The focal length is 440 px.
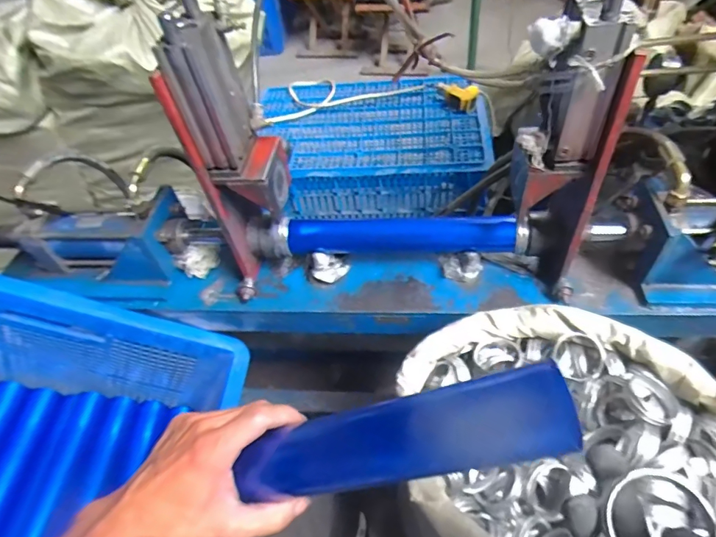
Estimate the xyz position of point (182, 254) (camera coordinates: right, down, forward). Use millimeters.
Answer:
(-267, -19, 696)

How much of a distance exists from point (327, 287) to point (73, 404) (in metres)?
0.561

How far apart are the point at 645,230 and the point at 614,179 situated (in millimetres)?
325

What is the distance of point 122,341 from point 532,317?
62.1 cm

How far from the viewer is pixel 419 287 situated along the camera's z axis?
2.149ft

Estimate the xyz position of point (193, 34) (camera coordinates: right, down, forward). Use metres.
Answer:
(-0.157, -0.225, 0.450)

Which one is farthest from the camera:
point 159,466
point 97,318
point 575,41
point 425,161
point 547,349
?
point 425,161

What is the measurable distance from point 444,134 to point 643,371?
77.6 cm

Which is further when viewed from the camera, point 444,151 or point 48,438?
point 444,151

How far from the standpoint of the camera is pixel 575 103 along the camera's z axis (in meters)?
0.429

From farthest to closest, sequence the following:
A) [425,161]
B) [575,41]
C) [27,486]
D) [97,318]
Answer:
[425,161] > [27,486] > [97,318] > [575,41]

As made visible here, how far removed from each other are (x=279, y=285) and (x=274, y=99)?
2.753 ft

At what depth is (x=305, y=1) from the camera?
2265mm

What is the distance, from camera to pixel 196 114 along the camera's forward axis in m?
0.476

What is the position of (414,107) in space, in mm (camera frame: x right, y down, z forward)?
(159, -441, 1231)

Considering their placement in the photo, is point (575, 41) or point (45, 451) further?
point (45, 451)

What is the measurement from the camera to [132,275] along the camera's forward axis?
700mm

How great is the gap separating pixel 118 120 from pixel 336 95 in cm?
57.3

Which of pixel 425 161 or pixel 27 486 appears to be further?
pixel 425 161

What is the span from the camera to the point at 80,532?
0.297 m

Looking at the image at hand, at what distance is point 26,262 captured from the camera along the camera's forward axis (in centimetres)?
76.1

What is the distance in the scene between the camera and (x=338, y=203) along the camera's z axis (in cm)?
115.9

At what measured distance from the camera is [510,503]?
1.463 ft
